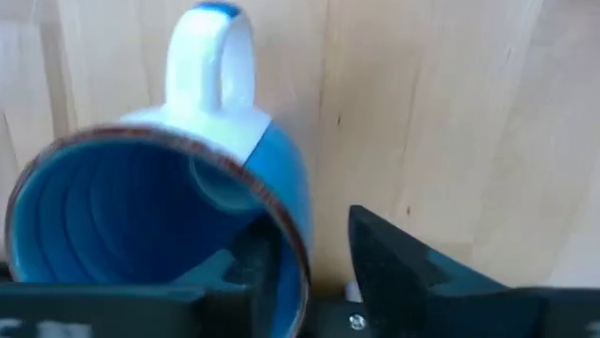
Is the blue mug lost if only the right half of the frame is kept?
[A] yes
[B] no
A
If this image loads line by line from the top down, which of the blue mug or the white handle appears on screen first?
[A] the white handle
[B] the blue mug
A
